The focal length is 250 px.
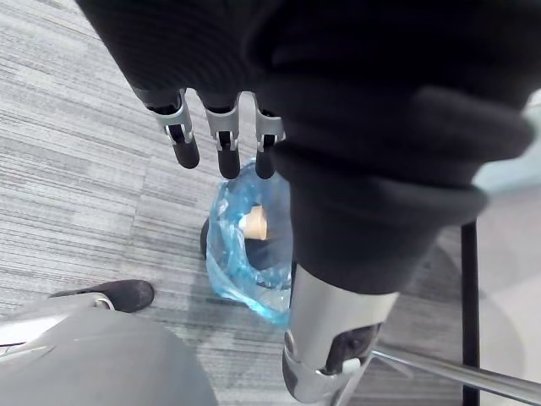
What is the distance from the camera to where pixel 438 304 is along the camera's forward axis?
84.9cm

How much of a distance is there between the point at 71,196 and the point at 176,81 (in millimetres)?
567

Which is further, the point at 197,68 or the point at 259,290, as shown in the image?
the point at 259,290

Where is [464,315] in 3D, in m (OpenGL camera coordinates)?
(0.659, -0.370, -0.892)

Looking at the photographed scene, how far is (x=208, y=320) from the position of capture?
565mm

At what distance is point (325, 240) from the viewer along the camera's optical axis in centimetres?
6.9

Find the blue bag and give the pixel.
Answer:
(254, 255)

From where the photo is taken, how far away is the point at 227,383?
56.1cm

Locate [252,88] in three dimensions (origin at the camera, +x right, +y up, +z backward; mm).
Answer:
(-6, 32, -67)

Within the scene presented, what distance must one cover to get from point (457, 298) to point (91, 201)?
3.673ft

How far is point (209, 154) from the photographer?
24.59 inches

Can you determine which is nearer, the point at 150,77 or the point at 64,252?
the point at 150,77

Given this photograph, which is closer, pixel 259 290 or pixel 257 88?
pixel 257 88

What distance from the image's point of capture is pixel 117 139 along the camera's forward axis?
0.549m

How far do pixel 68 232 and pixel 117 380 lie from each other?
1.615ft

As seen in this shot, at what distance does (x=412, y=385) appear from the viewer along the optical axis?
0.752 metres

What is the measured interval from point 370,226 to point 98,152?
2.044 feet

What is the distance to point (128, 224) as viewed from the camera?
53.1 cm
